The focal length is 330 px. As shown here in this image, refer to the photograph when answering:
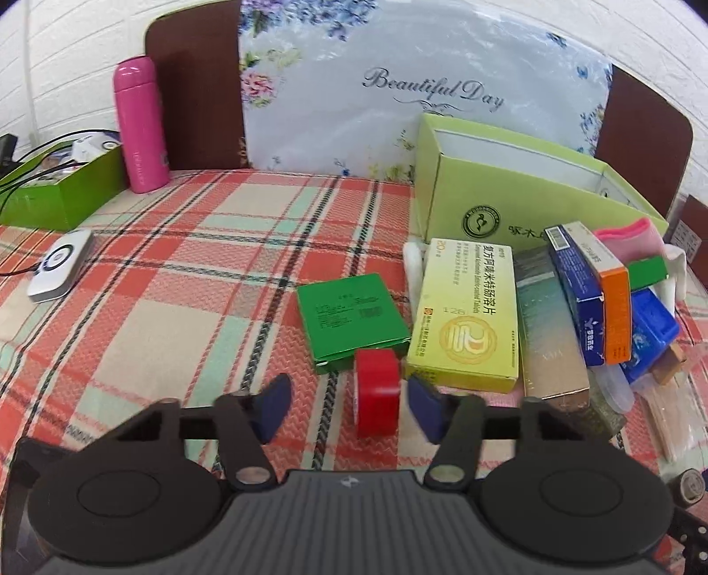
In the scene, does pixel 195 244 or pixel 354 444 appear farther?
pixel 195 244

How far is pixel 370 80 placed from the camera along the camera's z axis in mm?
325

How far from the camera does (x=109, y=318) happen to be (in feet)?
0.672

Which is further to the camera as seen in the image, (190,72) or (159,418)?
(190,72)

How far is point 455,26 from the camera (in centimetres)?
26.2

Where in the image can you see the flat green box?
(352, 321)

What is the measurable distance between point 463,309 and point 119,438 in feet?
0.624

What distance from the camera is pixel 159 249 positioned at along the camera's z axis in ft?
0.877

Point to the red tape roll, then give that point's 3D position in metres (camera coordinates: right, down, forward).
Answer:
(377, 392), at (0.013, 0.041, 0.141)

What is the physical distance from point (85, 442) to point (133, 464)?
145 mm

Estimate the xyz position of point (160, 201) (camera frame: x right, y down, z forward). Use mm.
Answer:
(-227, -117, 337)

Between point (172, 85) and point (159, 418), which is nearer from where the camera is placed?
point (159, 418)

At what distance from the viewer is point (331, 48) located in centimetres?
30.0

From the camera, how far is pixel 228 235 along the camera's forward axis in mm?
287

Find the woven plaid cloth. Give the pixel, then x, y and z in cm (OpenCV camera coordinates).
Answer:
(186, 274), at (-13.3, -2.0, 24.6)

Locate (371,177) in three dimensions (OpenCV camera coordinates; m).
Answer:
(0.029, -0.162, 0.414)

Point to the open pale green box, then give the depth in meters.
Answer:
[522, 195], 0.238 meters

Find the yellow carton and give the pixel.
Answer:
[465,314]

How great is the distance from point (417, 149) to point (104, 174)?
0.414 meters

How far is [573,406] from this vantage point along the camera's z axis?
5.73 inches

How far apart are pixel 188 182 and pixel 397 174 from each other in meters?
0.277

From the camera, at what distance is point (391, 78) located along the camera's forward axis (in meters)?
0.319
